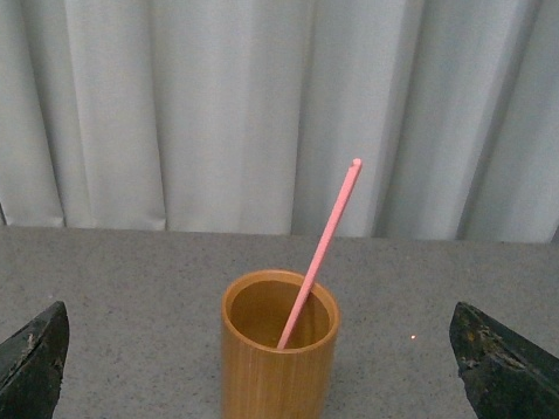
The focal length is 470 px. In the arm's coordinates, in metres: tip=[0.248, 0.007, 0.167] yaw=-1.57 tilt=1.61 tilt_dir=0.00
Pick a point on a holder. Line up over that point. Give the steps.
Holder: at (281, 392)
Where the gripper would land: below the image
Gap right in the image ~ 0.032 m
Gap up in the image ~ 0.140 m
Image right, in the arm's axes = (cos(yaw), sin(yaw)) = (cos(-1.57), sin(-1.57)) = (0.001, -1.000)
Image up, in the arm's axes = (-sin(yaw), cos(yaw)) = (1.000, 0.001)
Move = gap right * image right + gap up * image up = 0.032 * (0.001, -1.000) + 0.140 * (1.000, 0.001) = (0.140, -0.032) m
Goal = tip + move = (0.248, 0.007) + (0.140, -0.032) = (0.388, -0.025) m
Distance to move = sqrt(0.140**2 + (-0.032)**2) = 0.144 m
Lined up before the move (within 0.02 m)? 0.144 >= 0.02, so no
